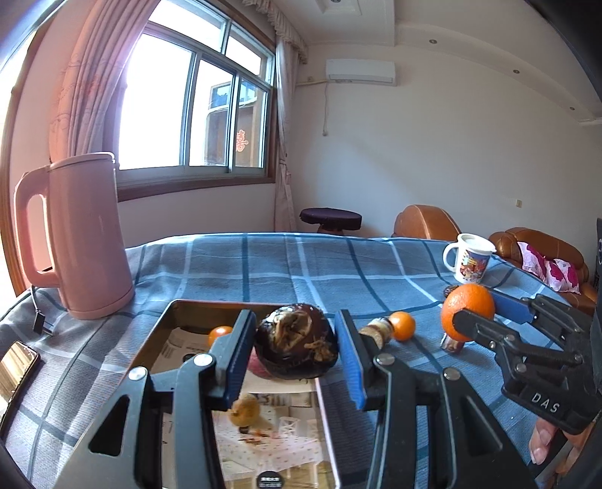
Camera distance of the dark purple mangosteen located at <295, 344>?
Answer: 10.3cm
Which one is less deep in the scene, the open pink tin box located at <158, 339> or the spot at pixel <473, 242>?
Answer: the open pink tin box located at <158, 339>
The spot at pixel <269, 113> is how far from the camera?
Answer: 203.8cm
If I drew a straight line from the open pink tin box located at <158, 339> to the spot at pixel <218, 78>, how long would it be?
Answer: 192.5cm
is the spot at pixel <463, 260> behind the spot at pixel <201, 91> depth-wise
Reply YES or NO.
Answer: NO
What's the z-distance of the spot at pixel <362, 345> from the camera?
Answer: 8.7cm
